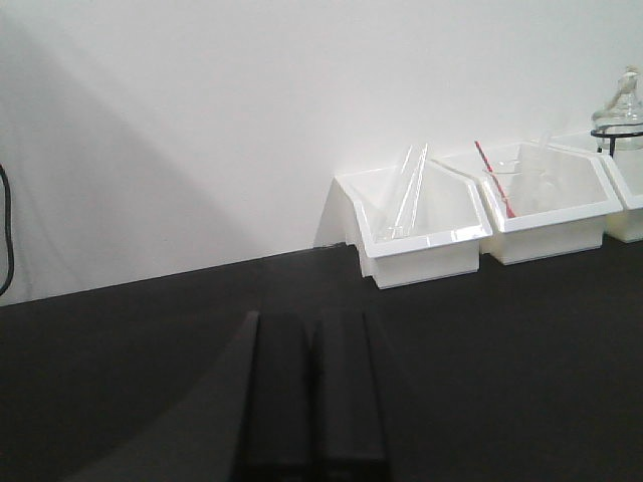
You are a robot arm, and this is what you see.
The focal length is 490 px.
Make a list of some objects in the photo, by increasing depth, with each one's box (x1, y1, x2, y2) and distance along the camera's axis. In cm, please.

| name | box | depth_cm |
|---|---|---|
| white plastic bin | [437, 143, 622, 264] | 59.2 |
| glass jar | [592, 66, 643, 155] | 65.5 |
| white plastic bin | [336, 162, 492, 288] | 66.7 |
| black metal stand | [590, 124, 643, 157] | 66.9 |
| white plastic bin | [552, 132, 643, 242] | 71.9 |

